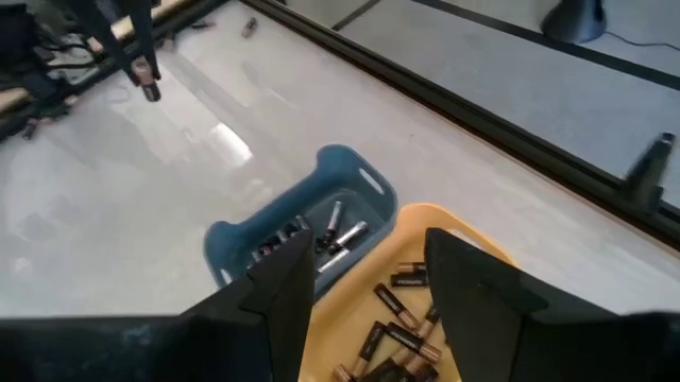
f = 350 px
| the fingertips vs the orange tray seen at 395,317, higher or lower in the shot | higher |
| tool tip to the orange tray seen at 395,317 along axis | 12.4cm |
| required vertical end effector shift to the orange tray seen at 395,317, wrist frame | down 13.5cm |
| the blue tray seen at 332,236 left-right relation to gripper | left |
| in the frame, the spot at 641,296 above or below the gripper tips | below |
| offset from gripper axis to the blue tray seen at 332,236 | left 1.7cm, down 9.7cm |
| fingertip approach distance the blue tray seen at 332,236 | 19.0cm |
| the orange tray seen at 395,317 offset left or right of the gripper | right 3.5cm |
